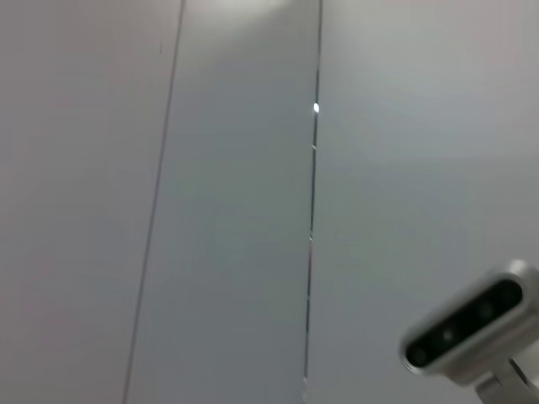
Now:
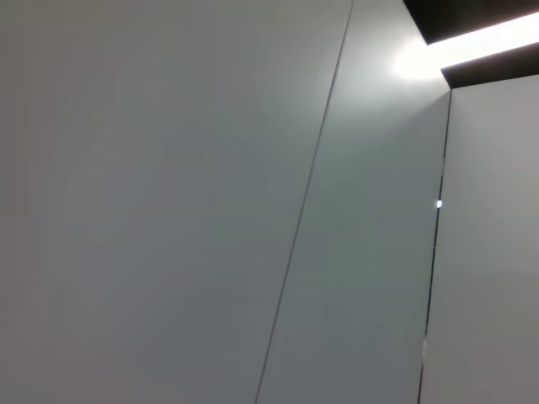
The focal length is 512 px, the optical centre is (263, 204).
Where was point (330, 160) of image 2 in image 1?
[197, 56]
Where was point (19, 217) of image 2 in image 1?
out of view
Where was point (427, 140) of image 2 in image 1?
[302, 33]
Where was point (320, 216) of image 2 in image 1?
[191, 121]
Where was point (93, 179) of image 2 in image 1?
out of view
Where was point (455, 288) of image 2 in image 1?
[337, 185]
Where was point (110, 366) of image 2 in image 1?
out of view
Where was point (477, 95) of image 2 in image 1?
out of view
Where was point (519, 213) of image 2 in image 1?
[393, 105]
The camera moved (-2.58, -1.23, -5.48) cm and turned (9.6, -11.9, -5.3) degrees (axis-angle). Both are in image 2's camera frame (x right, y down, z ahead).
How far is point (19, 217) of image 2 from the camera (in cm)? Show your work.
Same point in image 1: out of view, so can't triangulate
Depth by eye ≈ 34.8 cm
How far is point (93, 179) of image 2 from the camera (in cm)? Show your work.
Same point in image 1: out of view, so can't triangulate
Depth by eye ≈ 39.0 cm
